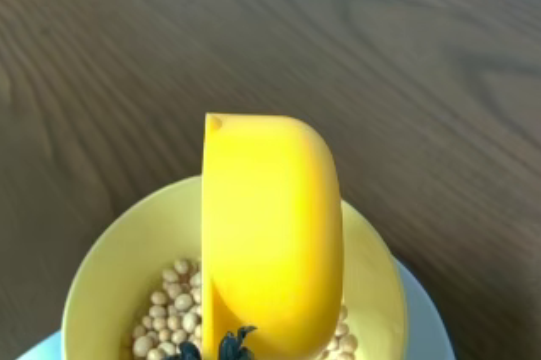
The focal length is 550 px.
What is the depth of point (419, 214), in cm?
29.6
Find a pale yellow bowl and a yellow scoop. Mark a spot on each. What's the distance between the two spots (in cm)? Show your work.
Pale yellow bowl: pixel (153, 236), depth ≈ 23.5 cm
Yellow scoop: pixel (270, 201), depth ≈ 11.1 cm
Difference across the image ≈ 3.6 cm
Depth difference = 23.5 − 11.1 = 12.4 cm
Straight-line distance = √(difference across the image² + depth difference²) = √(3.6² + 12.4²) = 12.9 cm
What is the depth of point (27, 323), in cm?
29.7
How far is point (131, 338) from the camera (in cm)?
22.7
